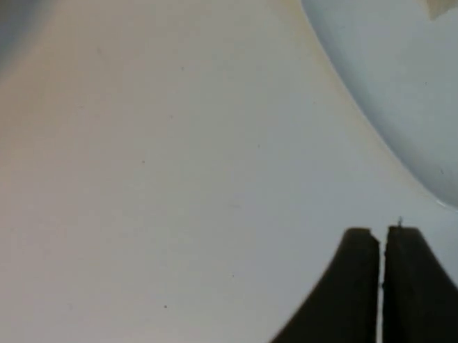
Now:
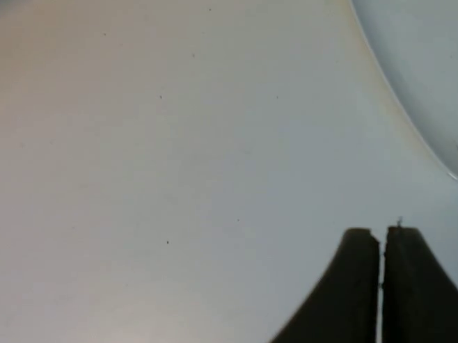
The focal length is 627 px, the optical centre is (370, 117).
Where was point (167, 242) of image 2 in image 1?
[164, 307]
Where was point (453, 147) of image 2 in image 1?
[438, 173]
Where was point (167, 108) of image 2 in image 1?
[150, 172]
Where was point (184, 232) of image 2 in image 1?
[181, 294]
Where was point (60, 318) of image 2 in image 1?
out of view
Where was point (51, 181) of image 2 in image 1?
[43, 260]
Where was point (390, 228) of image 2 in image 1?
on the gripper
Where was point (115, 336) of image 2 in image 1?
out of view
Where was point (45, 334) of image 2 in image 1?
out of view
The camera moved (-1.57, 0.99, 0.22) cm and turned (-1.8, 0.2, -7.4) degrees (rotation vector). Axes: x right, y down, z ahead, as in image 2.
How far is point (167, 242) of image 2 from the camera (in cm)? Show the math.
In image 1: (164, 307)
Lens distortion: small
Corrected for the turn = (164, 307) rotated by (1.8, -0.2, 7.4) degrees = (142, 258)
Disparity in x = 142 - 167 = -25 px
Pixels from centre = 142 - 370 = -228 px
Depth = (focal length * move right - pixels from centre * move ahead) / disparity = (627 * (-1.57) - (-228) * 0.22) / (-25) = (-984.39 - (-50.16)) / (-25) = -934.23 / (-25) = 37.4 cm
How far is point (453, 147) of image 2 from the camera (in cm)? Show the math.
In image 1: (438, 173)
Lens distortion: small
Corrected for the turn = (438, 173) rotated by (1.8, -0.2, 7.4) degrees = (429, 161)
Disparity in x = 429 - 453 = -24 px
Pixels from centre = 429 - 370 = 59 px
Depth = (focal length * move right - pixels from centre * move ahead) / disparity = (627 * (-1.57) - 59 * 0.22) / (-24) = (-984.39 - 12.98) / (-24) = -997.37 / (-24) = 41.6 cm
